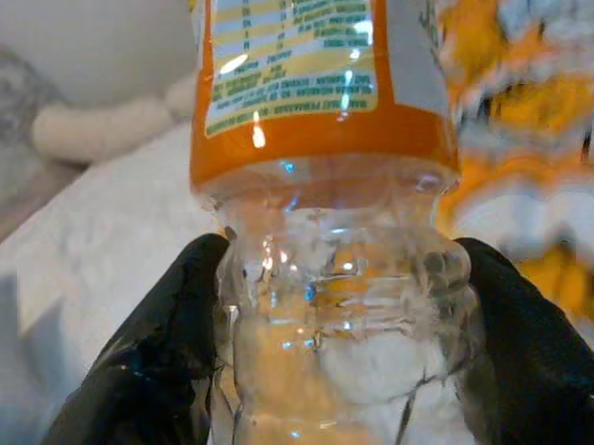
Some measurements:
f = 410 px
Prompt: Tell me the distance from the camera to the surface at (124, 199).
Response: 885 mm

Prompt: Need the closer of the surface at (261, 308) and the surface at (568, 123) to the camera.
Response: the surface at (261, 308)

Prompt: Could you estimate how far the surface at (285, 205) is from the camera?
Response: 73 mm

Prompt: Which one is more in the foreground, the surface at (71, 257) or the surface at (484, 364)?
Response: the surface at (484, 364)

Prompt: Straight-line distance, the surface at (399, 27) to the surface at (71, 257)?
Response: 816 mm

